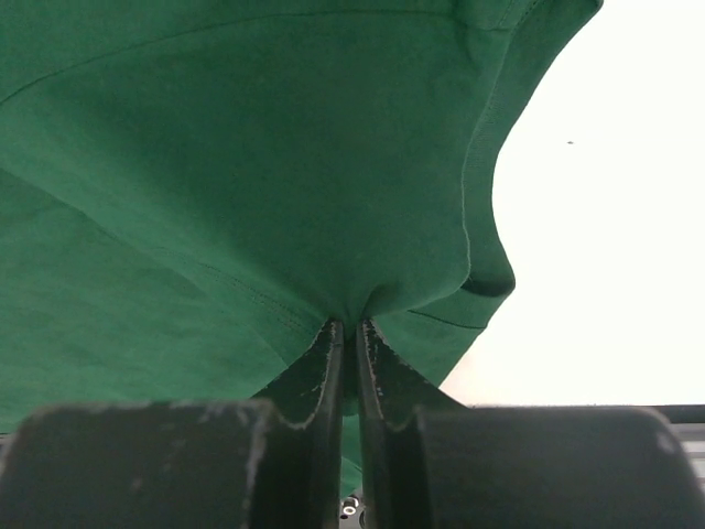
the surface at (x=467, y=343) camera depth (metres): 0.260
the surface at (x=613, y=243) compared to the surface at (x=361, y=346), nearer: surface at (x=361, y=346)
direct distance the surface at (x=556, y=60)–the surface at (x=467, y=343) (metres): 0.156
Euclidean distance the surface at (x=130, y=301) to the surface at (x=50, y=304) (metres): 0.050
